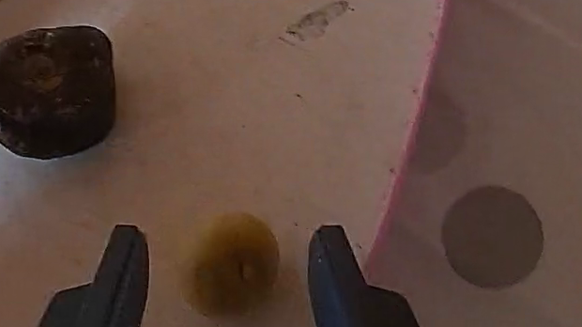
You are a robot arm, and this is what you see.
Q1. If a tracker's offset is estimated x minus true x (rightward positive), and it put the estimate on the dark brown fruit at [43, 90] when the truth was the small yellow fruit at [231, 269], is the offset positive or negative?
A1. negative

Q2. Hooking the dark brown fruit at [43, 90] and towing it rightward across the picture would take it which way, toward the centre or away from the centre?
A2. toward the centre

